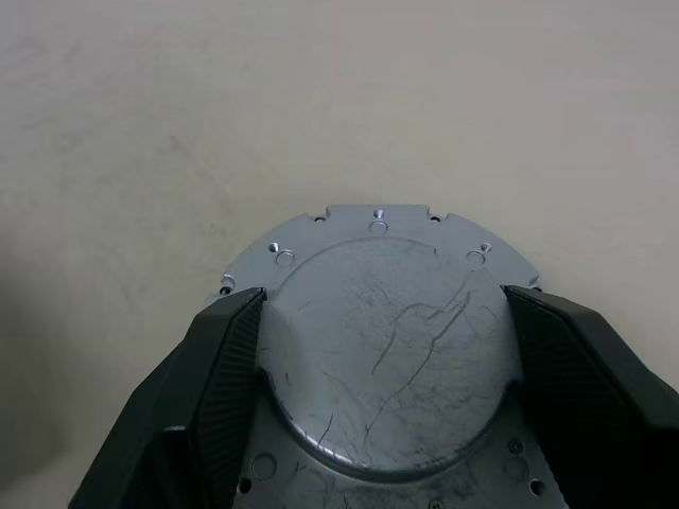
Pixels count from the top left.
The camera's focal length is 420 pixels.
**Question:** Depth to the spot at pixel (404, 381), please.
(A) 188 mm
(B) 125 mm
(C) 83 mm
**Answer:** (C)

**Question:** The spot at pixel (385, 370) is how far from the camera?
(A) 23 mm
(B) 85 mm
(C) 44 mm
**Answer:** (B)

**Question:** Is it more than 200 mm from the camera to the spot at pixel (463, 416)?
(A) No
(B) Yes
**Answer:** (A)

